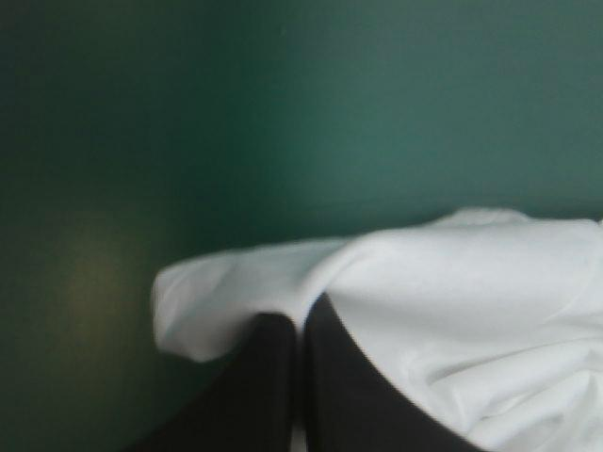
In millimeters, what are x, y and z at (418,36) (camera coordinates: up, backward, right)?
(99, -278, 72)

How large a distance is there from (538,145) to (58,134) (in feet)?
0.926

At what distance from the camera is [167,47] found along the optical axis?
10.77 inches

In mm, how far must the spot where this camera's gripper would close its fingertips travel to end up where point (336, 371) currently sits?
40

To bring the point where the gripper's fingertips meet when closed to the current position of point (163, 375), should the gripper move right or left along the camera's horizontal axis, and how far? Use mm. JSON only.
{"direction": "left", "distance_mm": 79}

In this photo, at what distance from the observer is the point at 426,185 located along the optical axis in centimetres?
27.7

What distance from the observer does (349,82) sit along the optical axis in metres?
0.277

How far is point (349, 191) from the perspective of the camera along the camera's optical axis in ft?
0.905

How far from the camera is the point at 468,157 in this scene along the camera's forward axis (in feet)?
0.914

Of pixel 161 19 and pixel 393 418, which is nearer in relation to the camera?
pixel 393 418

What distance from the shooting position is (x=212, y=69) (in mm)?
274

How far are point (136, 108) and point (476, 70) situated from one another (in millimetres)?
202

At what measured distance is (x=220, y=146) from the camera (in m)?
0.274

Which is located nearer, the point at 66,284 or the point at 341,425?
the point at 341,425

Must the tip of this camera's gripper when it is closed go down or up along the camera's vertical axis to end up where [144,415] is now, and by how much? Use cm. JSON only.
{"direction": "down", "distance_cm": 9.1}

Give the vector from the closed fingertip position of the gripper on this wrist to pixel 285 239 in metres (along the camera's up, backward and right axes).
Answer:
(0.010, -0.154, -0.008)

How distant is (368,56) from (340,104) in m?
0.033

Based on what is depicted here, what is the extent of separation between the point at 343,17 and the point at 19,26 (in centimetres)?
18.8

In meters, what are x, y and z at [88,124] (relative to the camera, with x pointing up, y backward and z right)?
(0.046, -0.273, -0.122)

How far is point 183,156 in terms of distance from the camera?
27.4 centimetres

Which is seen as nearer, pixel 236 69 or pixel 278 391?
pixel 278 391

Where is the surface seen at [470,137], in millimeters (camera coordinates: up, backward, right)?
(39, -279, 103)

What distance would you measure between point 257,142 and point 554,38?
0.187 m

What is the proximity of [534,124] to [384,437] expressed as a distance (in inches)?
10.50

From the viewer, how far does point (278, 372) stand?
0.080 metres
